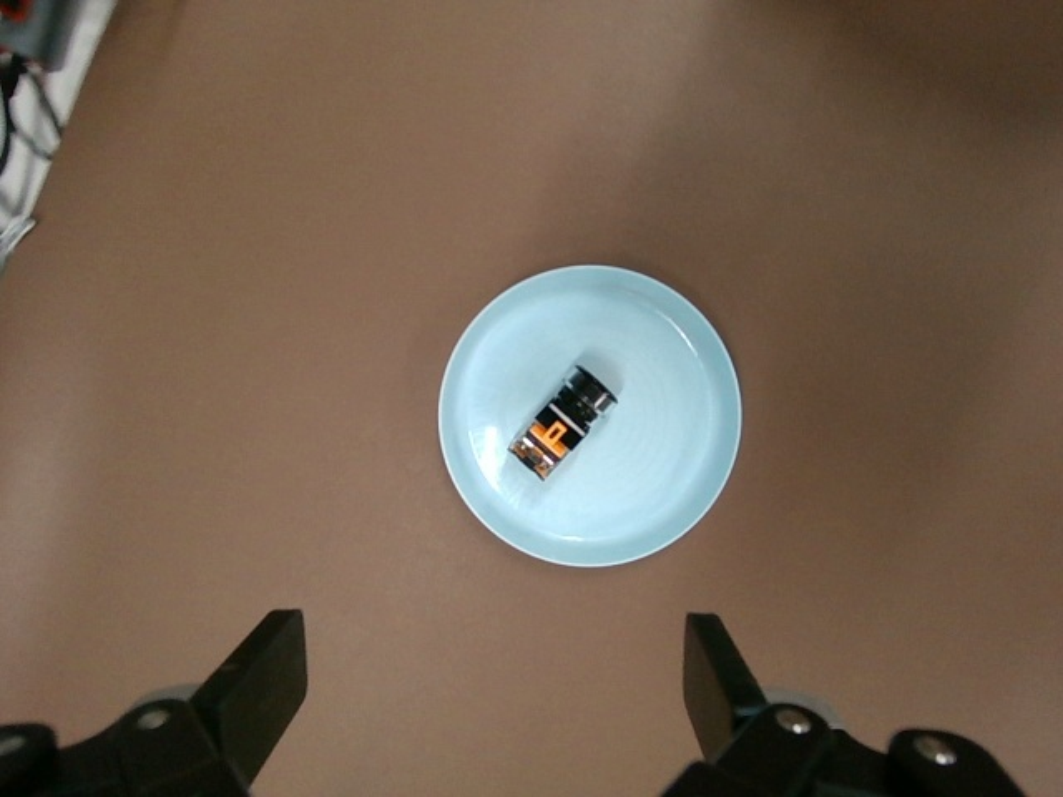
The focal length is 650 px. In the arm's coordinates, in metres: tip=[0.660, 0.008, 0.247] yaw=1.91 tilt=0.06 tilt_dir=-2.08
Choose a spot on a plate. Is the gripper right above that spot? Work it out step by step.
Plate: pixel (651, 465)
Spot straight below the gripper: (536, 487)
Gap right in the picture ≈ 0.073 m
Gap up in the picture ≈ 0.012 m
Picture right, in the arm's axes = (cos(yaw), sin(yaw)) = (cos(1.91), sin(1.91)) = (-0.333, 0.943)
Picture up, in the arm's axes = (-sin(yaw), cos(yaw)) = (-0.943, -0.333)
Move = gap right · picture right + gap up · picture up = 0.073 · (-0.333, 0.943) + 0.012 · (-0.943, -0.333) = (-0.036, 0.065) m
Goal = tip + move = (0.660, 0.008) + (-0.036, 0.065) = (0.624, 0.073) m
Length of the move = √((-0.036)² + 0.065²) = 0.074 m
Lined up (within 0.02 m)? 0.074 ≥ 0.02, so no
